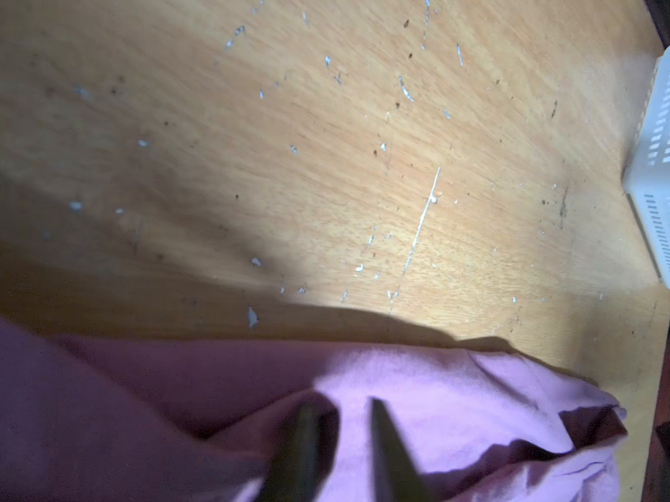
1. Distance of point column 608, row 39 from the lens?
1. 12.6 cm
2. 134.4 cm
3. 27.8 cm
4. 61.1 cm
3
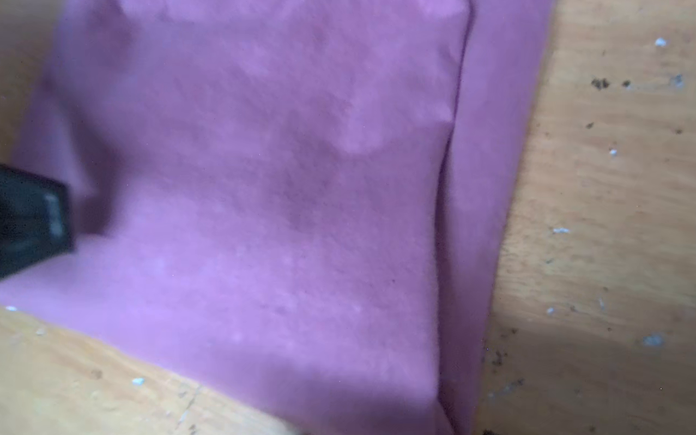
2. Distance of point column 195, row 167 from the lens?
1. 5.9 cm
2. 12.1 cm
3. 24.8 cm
2
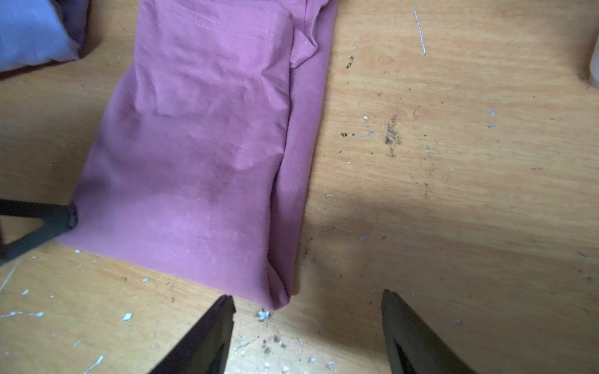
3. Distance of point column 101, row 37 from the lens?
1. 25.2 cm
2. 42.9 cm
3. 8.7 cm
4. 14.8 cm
1
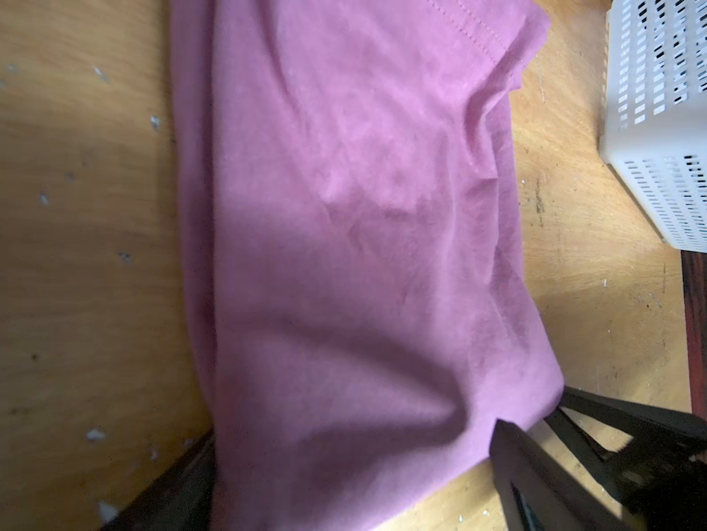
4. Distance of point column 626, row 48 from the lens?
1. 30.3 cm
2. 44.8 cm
1
